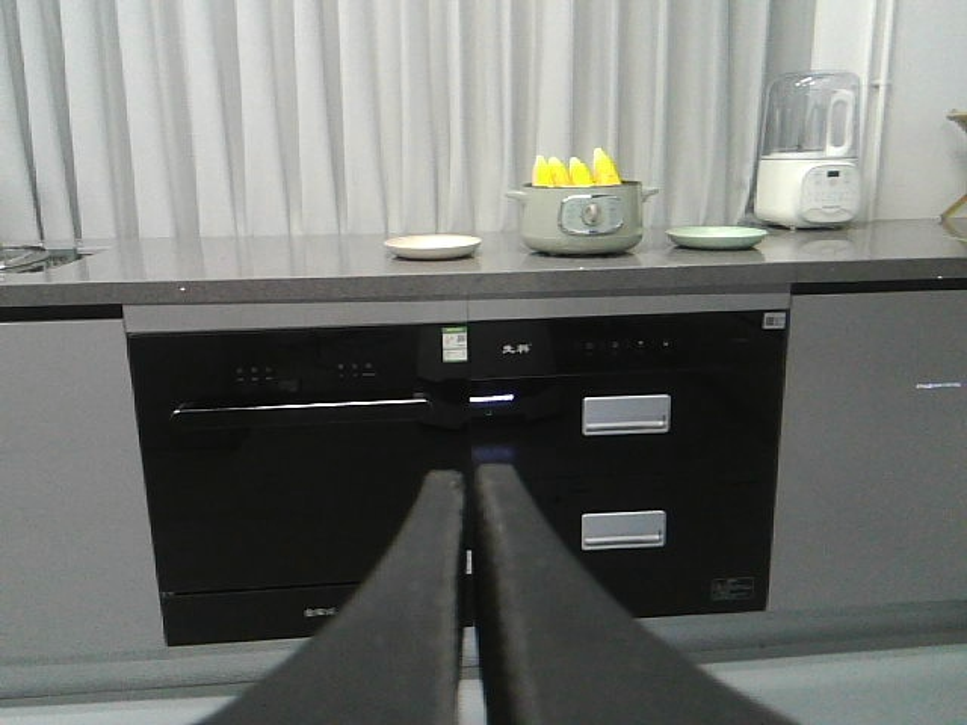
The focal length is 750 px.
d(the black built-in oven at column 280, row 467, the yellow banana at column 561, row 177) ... 789 millimetres
